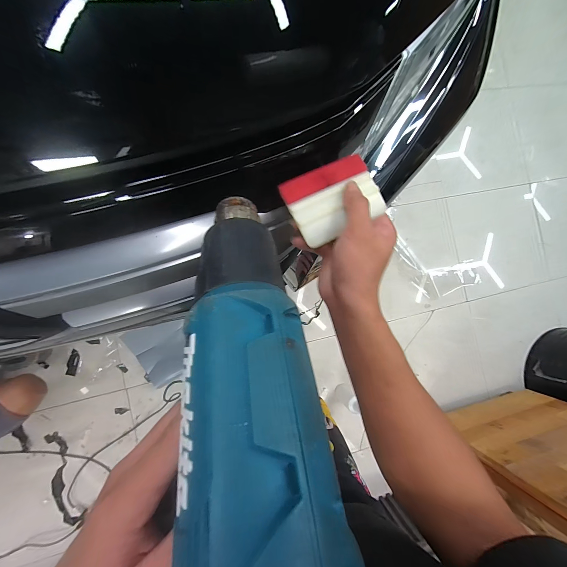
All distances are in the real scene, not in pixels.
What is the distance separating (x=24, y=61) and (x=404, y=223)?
6.507 ft

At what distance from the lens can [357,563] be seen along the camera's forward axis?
0.11 meters

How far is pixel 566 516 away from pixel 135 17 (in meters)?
1.93

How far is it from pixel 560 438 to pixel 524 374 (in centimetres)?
55.3

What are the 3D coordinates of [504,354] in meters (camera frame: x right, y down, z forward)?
(1.293, 0.417, 1.557)

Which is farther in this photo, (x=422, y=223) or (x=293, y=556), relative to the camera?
(x=422, y=223)

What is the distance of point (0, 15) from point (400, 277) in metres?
2.00

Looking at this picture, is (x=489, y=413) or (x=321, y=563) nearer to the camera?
(x=321, y=563)

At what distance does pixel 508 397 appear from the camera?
4.576 ft

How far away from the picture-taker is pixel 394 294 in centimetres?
139.9

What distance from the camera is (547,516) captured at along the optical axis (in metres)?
0.83

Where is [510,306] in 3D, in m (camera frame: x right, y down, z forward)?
(1.309, 0.135, 1.534)

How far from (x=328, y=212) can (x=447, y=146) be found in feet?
7.78

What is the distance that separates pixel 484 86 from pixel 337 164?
2599 millimetres

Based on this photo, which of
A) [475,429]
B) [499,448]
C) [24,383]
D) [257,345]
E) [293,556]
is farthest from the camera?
[475,429]

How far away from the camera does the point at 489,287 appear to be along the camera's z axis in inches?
60.21

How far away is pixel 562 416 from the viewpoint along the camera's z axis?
4.051 feet

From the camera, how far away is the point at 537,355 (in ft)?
4.96

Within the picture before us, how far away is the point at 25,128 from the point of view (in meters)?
1.18

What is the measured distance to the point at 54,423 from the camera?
3.829ft

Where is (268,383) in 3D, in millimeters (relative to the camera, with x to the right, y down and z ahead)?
(-7, 45, 120)

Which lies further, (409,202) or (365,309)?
(409,202)

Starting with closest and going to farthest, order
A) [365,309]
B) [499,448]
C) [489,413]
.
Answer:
[365,309]
[499,448]
[489,413]
